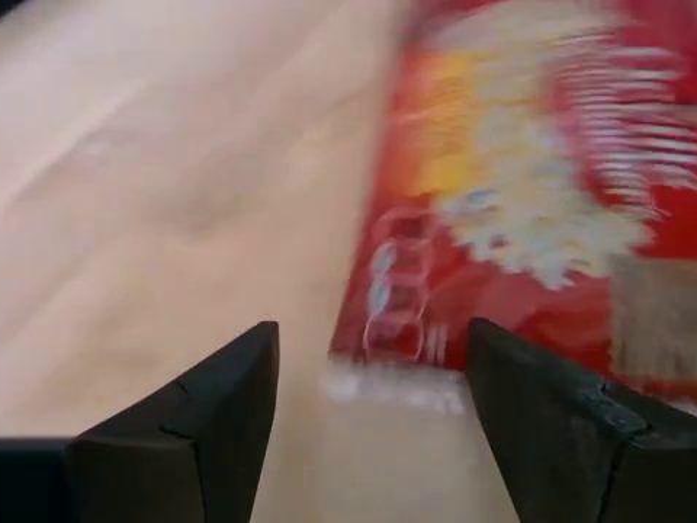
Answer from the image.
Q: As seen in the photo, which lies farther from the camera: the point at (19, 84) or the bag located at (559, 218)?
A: The point at (19, 84).
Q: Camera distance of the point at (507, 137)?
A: 13.6 cm.
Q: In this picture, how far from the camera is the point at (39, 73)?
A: 20.6 cm.
